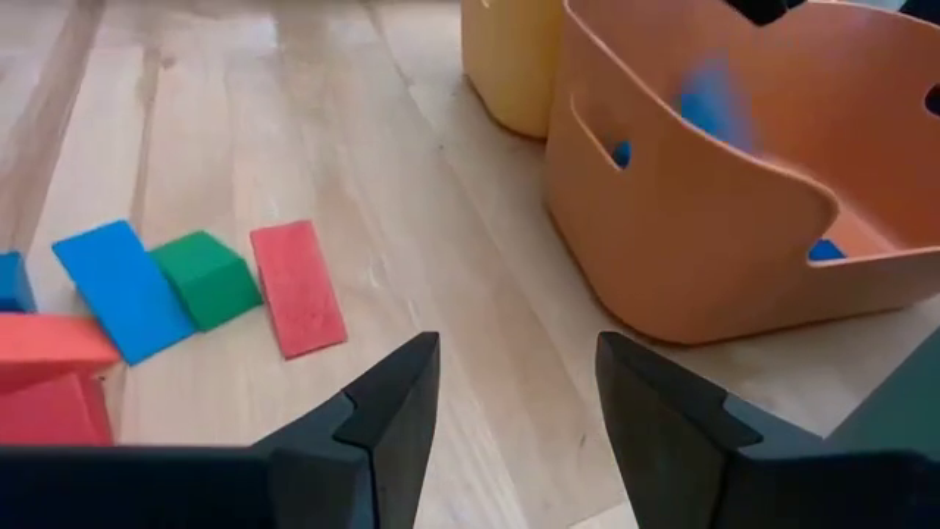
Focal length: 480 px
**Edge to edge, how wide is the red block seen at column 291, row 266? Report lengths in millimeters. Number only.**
29

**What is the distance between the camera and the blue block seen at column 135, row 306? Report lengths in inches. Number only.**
8.2

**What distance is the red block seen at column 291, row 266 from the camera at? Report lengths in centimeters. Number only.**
22.7

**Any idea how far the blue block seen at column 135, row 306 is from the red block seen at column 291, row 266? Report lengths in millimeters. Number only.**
67

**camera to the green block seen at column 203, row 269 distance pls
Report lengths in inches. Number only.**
8.4

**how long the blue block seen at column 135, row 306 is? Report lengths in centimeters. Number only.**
6.4

